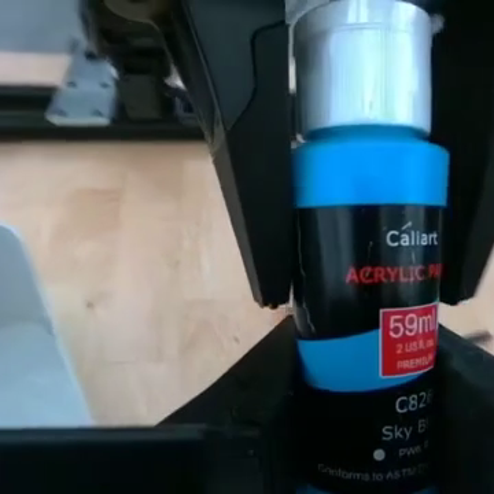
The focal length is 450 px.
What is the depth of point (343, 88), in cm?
7.9
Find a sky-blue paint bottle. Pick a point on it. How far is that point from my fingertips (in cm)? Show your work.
Where the fingertips would meet: at (352, 330), depth: about 11.0 cm
Sky-blue paint bottle: at (365, 235), depth: about 7.7 cm
Ahead = object depth - fingertip depth = 7.7 - 11.0 = -3.3 cm
Right of the fingertips: about -0.1 cm
Down from the fingertips: about -2.2 cm
Straight-line distance = sqrt(ahead^2 + right^2 + down^2) = sqrt((-3.3)^2 + (-0.1)^2 + (-2.2)^2) = 4.0 cm
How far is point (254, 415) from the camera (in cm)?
6.0
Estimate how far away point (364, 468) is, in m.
0.08
